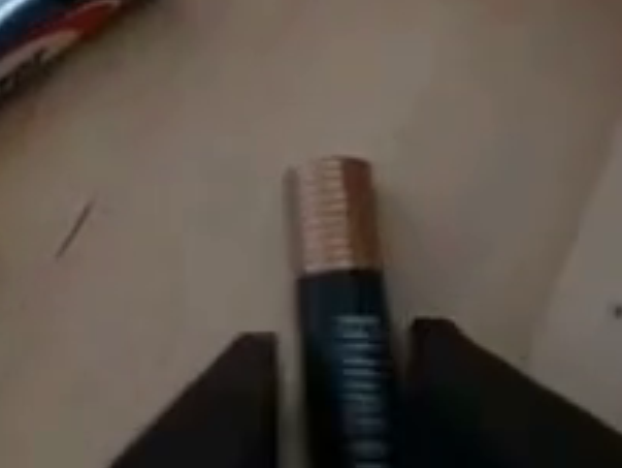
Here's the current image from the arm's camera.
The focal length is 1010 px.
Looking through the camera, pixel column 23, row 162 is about 0.12 m away.
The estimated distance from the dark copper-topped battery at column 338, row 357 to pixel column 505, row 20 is 0.04 m.
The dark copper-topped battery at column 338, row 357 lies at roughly 0.10 m from the camera.
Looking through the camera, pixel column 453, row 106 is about 0.11 m away.
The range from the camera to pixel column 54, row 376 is 0.11 m.
